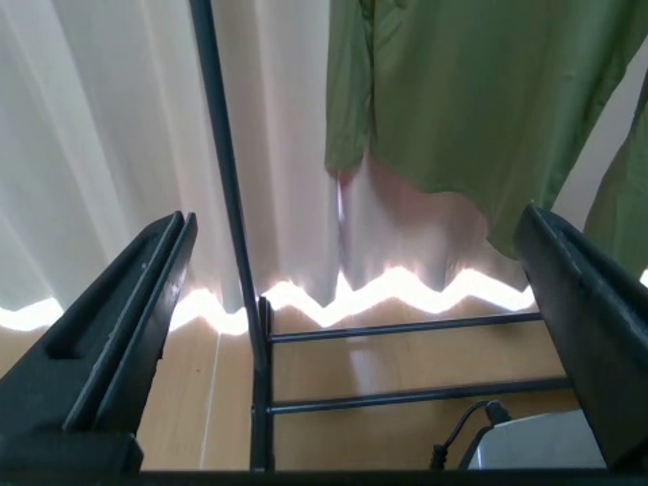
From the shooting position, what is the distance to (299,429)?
81.6cm

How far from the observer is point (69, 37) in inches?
25.01

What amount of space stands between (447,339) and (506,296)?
0.180m

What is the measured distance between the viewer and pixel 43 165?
79.4cm

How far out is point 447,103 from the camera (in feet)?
1.854

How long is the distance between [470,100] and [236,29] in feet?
1.193

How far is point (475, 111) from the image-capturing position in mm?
553

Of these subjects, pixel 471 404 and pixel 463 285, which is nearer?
pixel 471 404

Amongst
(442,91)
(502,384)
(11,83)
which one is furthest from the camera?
(502,384)

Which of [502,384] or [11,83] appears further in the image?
[502,384]

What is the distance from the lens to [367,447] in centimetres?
78.6

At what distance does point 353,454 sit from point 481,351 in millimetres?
344

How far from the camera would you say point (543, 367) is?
2.909ft

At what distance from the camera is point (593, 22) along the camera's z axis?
1.312ft

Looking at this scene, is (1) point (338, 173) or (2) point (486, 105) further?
(1) point (338, 173)

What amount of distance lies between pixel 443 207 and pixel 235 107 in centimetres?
43.8

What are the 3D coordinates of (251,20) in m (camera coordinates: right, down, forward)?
(-0.110, -0.338, 0.667)

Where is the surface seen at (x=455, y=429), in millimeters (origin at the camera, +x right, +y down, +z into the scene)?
(239, 340, 801)

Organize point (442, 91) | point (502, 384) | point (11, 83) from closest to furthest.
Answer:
point (442, 91) < point (11, 83) < point (502, 384)

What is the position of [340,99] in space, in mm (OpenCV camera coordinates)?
(25, -217, 663)

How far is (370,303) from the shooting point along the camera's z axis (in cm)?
102.6

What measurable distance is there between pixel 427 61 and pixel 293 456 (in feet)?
2.208

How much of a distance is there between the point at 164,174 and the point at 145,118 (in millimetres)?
112
